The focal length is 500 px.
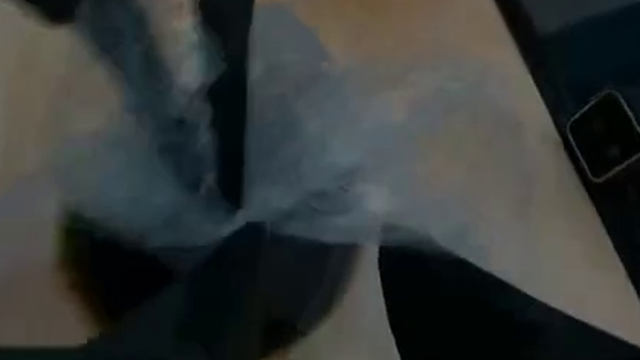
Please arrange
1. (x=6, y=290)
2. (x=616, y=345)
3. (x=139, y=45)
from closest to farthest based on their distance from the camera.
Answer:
(x=616, y=345) → (x=139, y=45) → (x=6, y=290)

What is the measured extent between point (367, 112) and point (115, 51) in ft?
0.711

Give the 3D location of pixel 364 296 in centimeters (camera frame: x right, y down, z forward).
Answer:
(2.2, 6.0, 26.2)

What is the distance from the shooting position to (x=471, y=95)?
0.337 meters

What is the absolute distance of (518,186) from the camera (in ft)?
1.010

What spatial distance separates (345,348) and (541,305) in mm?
190

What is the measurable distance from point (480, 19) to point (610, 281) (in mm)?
200

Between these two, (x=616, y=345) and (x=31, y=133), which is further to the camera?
(x=31, y=133)

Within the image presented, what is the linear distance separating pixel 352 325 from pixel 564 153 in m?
0.179

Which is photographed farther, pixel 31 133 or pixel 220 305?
pixel 31 133

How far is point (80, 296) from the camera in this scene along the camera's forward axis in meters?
0.241

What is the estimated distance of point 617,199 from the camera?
0.301 metres

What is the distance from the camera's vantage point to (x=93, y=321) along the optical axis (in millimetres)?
237

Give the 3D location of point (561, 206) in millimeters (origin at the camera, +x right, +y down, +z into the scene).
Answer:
(141, 15, 305)

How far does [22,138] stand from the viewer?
0.275m

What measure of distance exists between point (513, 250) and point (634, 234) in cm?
7.3

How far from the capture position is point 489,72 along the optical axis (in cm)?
34.9

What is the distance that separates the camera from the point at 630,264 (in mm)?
293

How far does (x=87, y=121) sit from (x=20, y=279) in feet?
0.326

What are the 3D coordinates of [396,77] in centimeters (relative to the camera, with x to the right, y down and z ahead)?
(5.0, -7.0, 33.6)

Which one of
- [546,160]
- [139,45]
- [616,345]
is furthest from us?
[546,160]

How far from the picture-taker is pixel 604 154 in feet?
0.972

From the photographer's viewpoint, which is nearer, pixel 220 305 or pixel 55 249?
pixel 220 305
